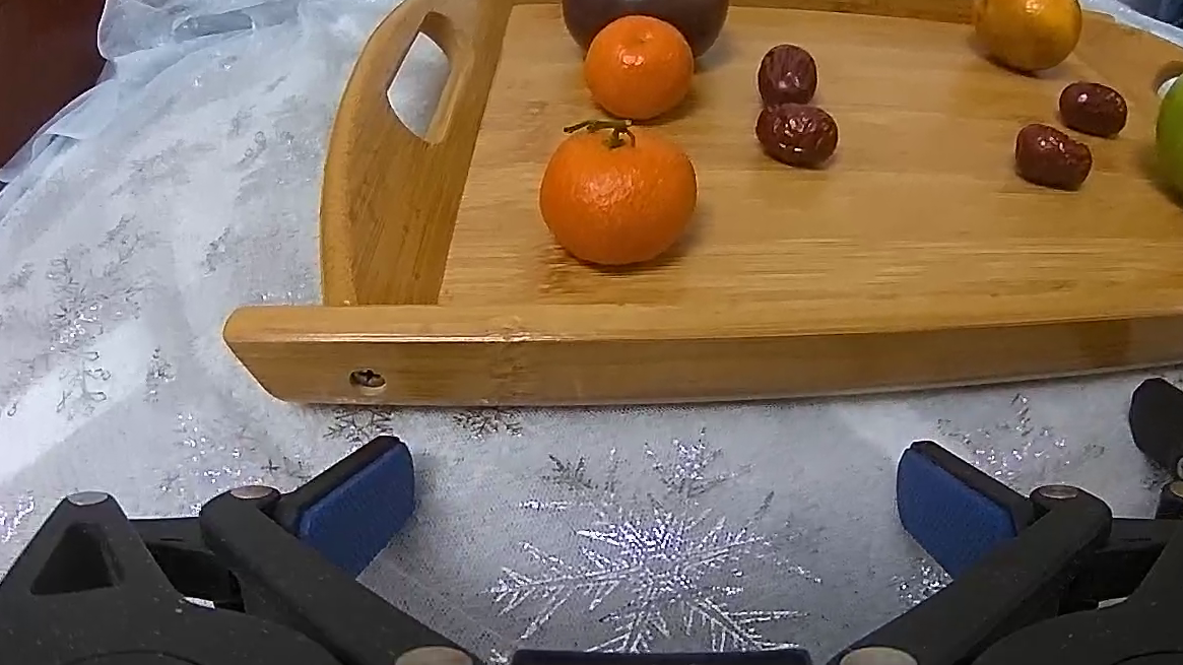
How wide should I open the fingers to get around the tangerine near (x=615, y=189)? Around 39 mm
